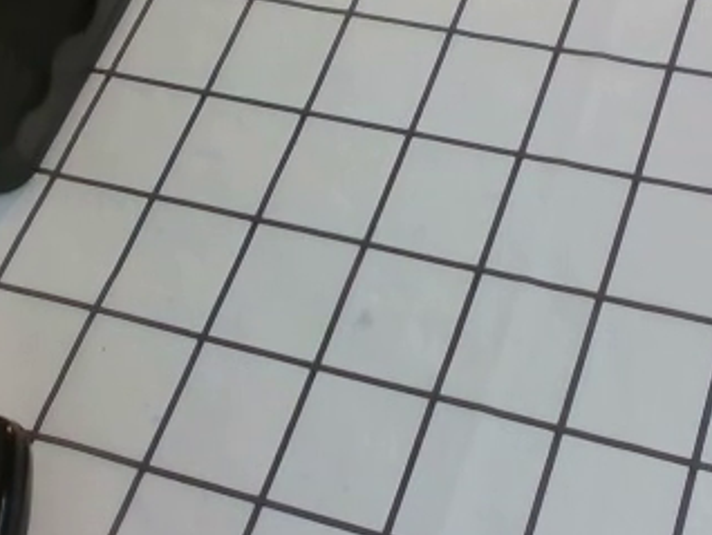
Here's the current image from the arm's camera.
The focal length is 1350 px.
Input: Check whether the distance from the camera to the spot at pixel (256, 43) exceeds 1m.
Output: no
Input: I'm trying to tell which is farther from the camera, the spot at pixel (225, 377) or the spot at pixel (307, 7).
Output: The spot at pixel (307, 7) is further.
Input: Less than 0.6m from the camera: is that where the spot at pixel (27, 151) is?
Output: yes
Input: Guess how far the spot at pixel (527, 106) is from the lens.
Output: 0.483m from the camera.
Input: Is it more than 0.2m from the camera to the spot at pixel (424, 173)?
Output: yes
